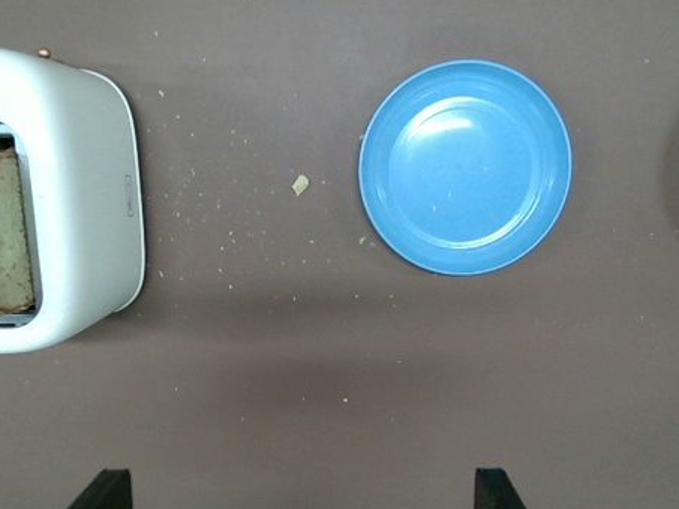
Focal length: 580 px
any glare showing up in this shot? Yes, there's a bright reflection on the upper part of the plate.
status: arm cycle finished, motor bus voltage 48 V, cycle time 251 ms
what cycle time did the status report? 251 ms
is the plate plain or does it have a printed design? It's plain blue with no printed design.
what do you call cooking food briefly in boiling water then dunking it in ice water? blanching
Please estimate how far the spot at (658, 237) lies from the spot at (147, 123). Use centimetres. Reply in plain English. The straight-line distance between the spot at (658, 237) and the spot at (147, 123) is 51.1cm.
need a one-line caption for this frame A toaster with bread in its slot sits across from an empty plate on a crumb-strewn surface.
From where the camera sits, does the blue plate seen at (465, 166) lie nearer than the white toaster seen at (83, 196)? No.
